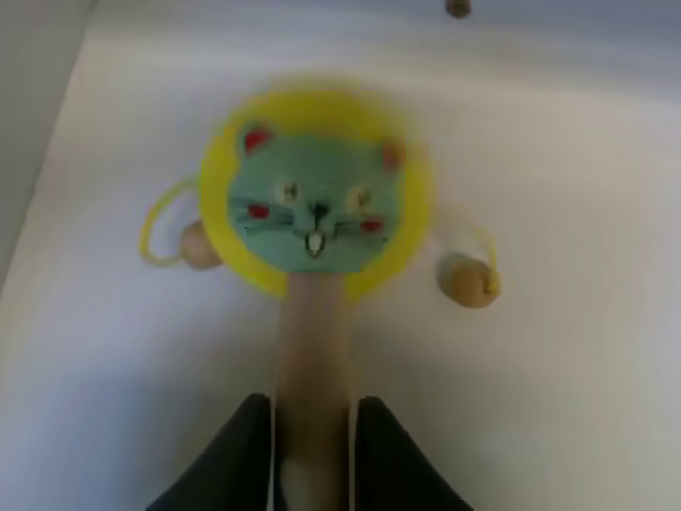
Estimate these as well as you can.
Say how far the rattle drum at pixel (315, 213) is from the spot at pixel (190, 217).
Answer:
35 millimetres.
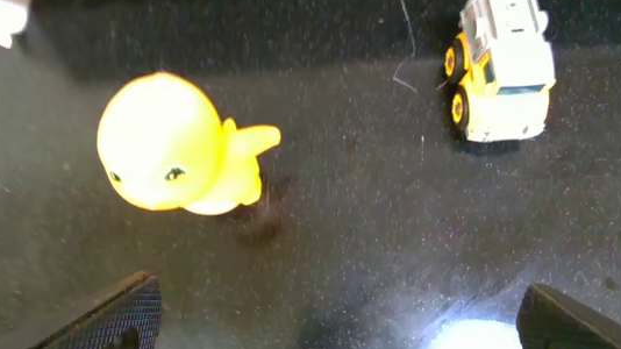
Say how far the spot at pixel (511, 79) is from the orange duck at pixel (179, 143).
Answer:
211 millimetres.
